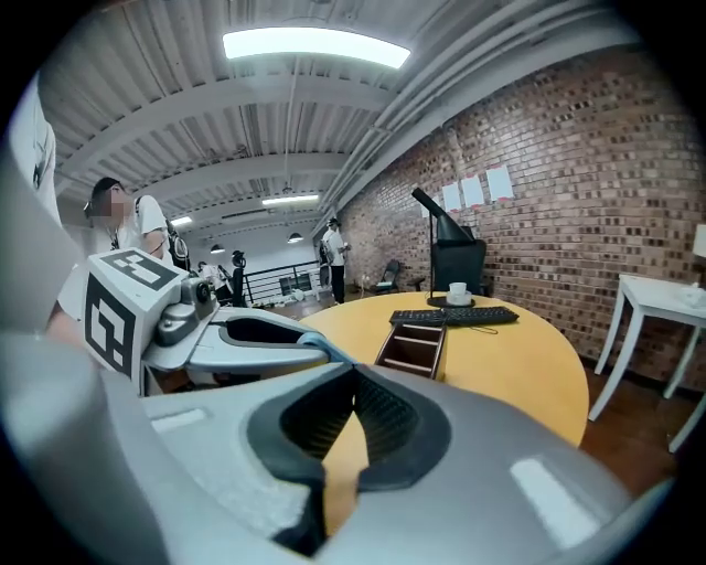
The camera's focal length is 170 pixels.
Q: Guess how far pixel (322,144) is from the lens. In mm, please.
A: 2339 millimetres
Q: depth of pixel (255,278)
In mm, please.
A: 4228 millimetres
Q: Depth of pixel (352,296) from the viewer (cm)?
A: 387.0 centimetres
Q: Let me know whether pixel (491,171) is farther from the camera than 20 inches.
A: yes
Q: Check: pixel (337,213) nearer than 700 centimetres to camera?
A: yes
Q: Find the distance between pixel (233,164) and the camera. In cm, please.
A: 206.5 centimetres
